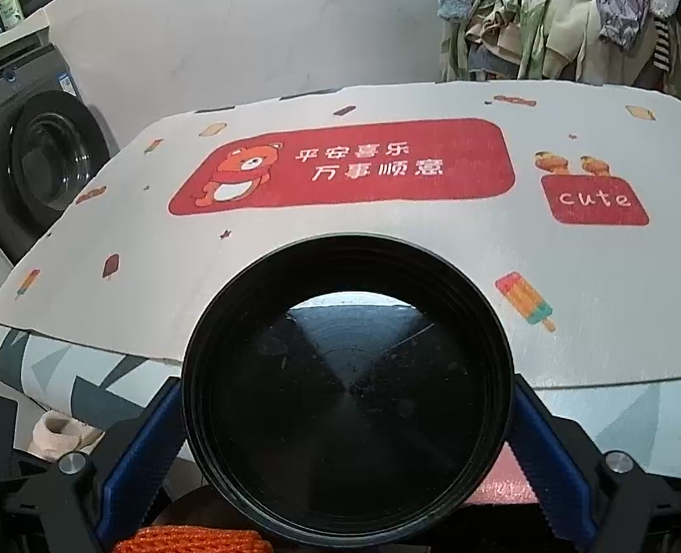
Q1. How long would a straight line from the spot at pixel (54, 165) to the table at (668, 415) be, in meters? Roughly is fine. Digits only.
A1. 1.52

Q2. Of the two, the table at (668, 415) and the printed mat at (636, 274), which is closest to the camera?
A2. table

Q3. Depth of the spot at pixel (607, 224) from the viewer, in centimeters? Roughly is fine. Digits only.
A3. 27

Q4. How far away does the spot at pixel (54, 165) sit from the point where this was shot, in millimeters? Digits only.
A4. 1043

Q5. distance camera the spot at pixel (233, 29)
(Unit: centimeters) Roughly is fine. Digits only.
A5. 105

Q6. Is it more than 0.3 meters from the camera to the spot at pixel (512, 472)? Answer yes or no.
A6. No

